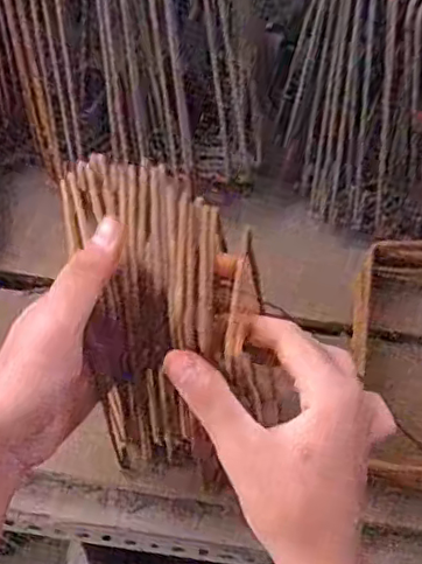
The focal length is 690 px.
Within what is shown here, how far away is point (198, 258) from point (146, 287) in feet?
0.11

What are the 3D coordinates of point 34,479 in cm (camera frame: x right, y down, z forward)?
(-13.1, 14.5, 48.5)

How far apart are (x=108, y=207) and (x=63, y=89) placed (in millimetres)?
261

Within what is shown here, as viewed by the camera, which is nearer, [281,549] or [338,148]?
[281,549]

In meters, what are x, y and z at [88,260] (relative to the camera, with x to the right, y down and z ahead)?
(-0.059, -0.009, 0.336)

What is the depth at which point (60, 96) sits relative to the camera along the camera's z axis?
1.994ft

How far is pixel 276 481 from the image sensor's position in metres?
0.33

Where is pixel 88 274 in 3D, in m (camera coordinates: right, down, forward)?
(-0.059, -0.002, 0.335)

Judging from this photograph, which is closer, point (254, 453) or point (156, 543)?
point (254, 453)

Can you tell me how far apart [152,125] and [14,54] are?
0.13 meters

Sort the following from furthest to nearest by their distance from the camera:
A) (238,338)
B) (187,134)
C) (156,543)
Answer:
(187,134) > (156,543) > (238,338)

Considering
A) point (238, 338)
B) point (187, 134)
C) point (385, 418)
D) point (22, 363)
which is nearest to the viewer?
point (22, 363)

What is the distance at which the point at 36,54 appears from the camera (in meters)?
0.60

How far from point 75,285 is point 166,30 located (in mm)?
310

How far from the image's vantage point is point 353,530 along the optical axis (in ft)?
1.09

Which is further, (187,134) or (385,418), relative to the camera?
(187,134)

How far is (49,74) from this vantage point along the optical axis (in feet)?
1.99

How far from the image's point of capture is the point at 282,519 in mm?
324

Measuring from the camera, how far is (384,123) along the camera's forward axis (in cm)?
62.8

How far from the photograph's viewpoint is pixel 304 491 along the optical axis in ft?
1.06

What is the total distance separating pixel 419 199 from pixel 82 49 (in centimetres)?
30.7

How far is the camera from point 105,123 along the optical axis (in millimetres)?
606

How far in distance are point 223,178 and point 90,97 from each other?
128 mm
